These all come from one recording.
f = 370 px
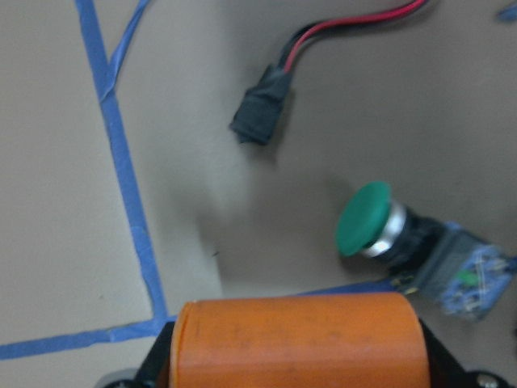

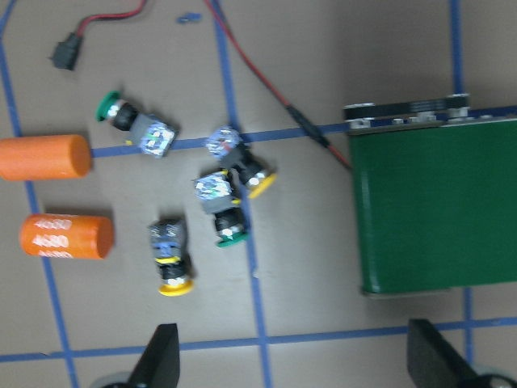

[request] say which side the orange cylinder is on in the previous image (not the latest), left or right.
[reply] Right.
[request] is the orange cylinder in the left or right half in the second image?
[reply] Left.
